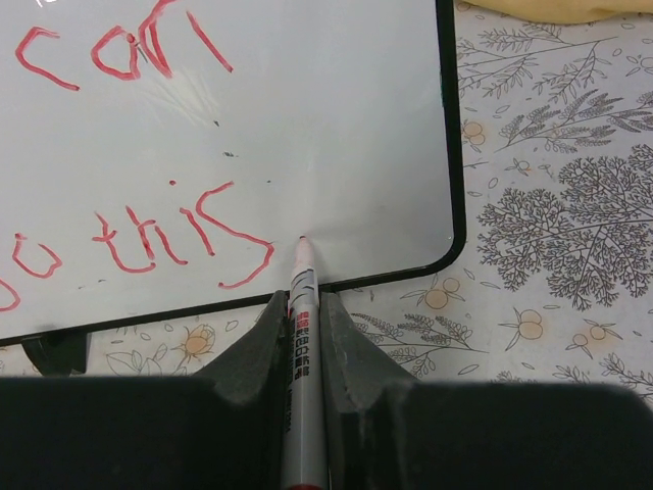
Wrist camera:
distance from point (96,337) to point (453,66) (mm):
243
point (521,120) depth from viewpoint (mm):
262
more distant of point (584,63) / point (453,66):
point (584,63)
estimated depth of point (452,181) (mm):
183
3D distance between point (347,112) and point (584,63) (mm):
187
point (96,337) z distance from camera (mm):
262
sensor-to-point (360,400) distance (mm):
63
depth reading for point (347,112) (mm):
167
